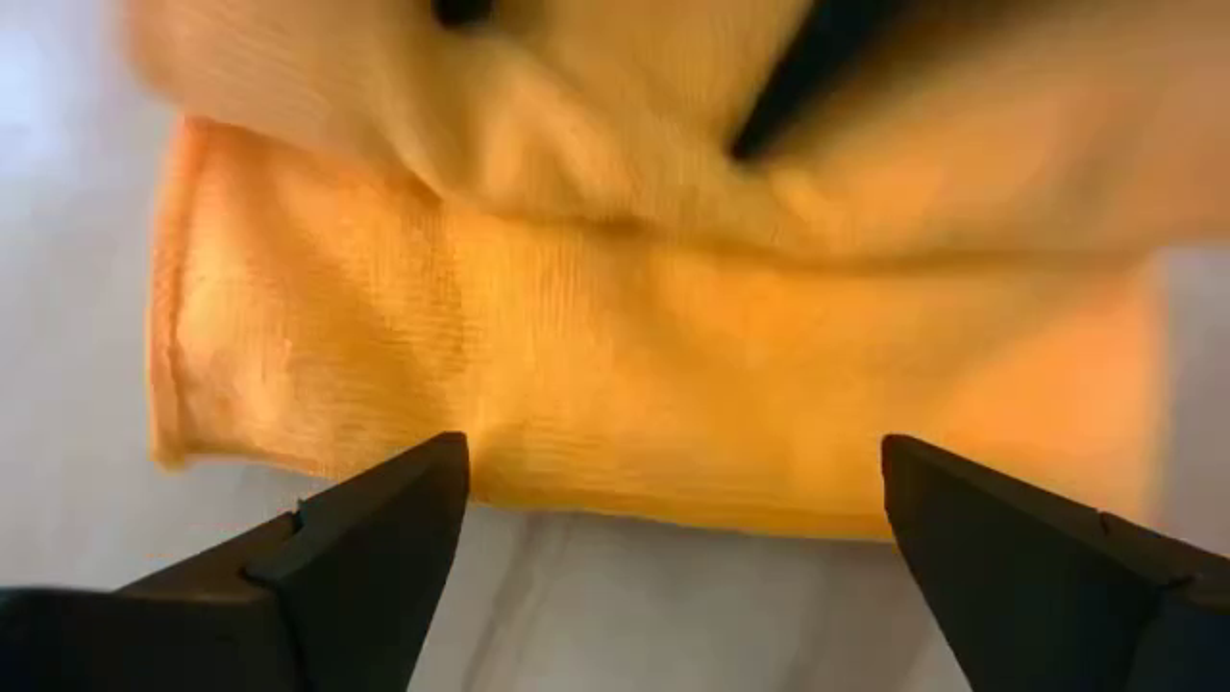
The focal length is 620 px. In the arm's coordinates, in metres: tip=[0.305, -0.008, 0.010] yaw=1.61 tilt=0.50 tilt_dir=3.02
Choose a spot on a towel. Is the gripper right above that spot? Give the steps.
Towel: pixel (475, 248)
Where the gripper would land: (677, 460)
Offset right in the picture ≈ -0.036 m
Offset up in the picture ≈ 0.036 m
Picture right, in the arm's axes = (cos(yaw), sin(yaw)) = (cos(1.61), sin(1.61)) = (-0.039, 0.999)
Picture up, in the arm's axes = (-sin(yaw), cos(yaw)) = (-0.999, -0.039)
Move = offset right × picture right + offset up × picture up = -0.036 × (-0.039, 0.999) + 0.036 × (-0.999, -0.039) = (-0.035, -0.037) m
New position = tip + move = (0.305, -0.008) + (-0.035, -0.037) = (0.270, -0.045) m
Distance to move = √((-0.035)² + (-0.037)²) = 0.051 m
Lined up (within 0.02 m)? 0.051 ≥ 0.02, so no
